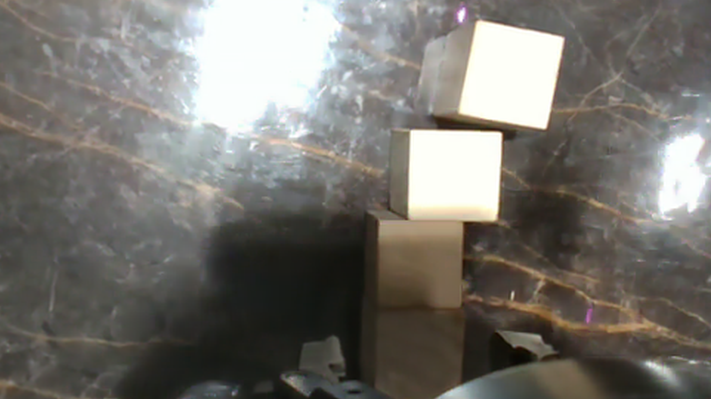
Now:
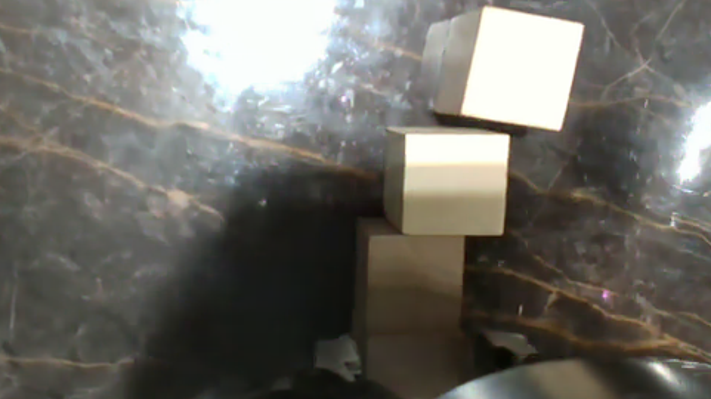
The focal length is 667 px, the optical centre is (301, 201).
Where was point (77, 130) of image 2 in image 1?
[116, 129]
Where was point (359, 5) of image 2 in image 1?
[367, 21]
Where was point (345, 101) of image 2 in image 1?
[354, 105]
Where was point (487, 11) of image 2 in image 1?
[479, 24]
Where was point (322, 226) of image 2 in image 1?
[334, 218]
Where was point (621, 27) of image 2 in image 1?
[596, 43]
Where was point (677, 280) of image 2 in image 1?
[652, 268]
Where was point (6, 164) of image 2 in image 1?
[51, 159]
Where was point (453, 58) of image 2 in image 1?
[450, 65]
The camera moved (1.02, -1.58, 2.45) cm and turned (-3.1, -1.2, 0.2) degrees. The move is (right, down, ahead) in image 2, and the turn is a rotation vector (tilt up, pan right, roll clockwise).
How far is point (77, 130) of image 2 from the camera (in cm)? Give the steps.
Same point in image 1: (116, 129)
Lens distortion: small
Without the rotation = (116, 129) rotated by (3.1, 1.2, -0.2) degrees = (129, 93)
Parallax in x = 129 - 77 = 52 px
Pixels from centre = 129 - 301 = -172 px
Depth = (focal length · move right - pixels from centre · move ahead) / parallax = (667 · 1.02 - (-172) · 2.45) / 52 = (680.34 - (-421.4)) / 52 = 1101.74 / 52 = 21.2 cm
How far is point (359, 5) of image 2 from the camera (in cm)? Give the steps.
Same point in image 1: (367, 21)
Lens distortion: small
Without the rotation = (367, 21) rotated by (3.1, 1.2, -0.2) degrees = (382, -19)
Parallax in y = -19 - 5 = -24 px
Pixels from centre = -19 - 201 = -220 px
Depth = (focal length · move down - pixels from centre · move ahead) / parallax = (667 · (-1.58) - (-220) · 2.45) / (-24) = (-1053.86 - (-539)) / (-24) = -514.86 / (-24) = 21.5 cm
